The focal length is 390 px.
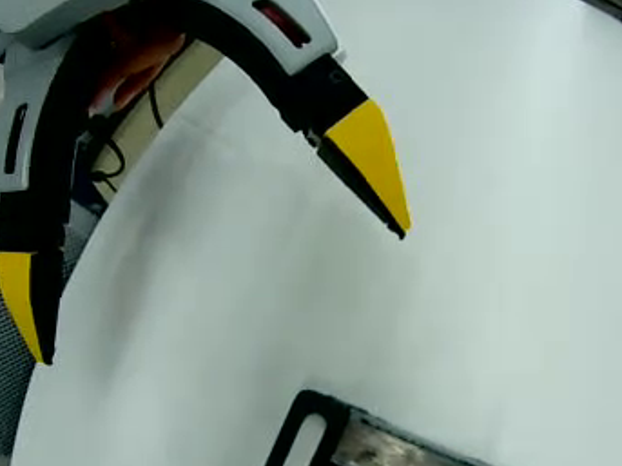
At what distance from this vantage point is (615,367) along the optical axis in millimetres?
156

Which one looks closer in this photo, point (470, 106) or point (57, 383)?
point (57, 383)

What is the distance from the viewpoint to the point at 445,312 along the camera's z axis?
184mm

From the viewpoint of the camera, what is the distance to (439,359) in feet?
0.570

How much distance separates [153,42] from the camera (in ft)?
0.475

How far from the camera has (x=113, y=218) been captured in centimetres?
24.1

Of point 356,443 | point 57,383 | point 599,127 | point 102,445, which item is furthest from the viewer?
point 599,127

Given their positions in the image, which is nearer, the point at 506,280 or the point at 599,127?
the point at 506,280

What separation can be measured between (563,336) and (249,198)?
195mm

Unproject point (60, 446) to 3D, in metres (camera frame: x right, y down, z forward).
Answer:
(-0.167, 0.120, 0.180)

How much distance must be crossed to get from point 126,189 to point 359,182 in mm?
191

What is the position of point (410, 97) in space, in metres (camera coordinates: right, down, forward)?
(0.064, -0.097, 0.250)

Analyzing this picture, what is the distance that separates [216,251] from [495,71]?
240mm

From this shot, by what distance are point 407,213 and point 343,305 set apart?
0.252 feet

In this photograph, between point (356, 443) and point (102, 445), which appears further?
point (102, 445)

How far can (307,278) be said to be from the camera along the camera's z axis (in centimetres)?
20.1

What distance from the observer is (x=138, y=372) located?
19.2cm

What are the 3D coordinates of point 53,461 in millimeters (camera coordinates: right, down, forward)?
(-175, 130, 176)

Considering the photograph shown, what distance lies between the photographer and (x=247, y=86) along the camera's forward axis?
274 mm

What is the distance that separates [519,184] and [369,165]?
13.8cm

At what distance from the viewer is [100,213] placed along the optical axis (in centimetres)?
26.5

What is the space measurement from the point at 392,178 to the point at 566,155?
0.174 m

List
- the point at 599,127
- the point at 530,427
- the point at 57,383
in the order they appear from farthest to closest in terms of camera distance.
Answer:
the point at 599,127, the point at 57,383, the point at 530,427
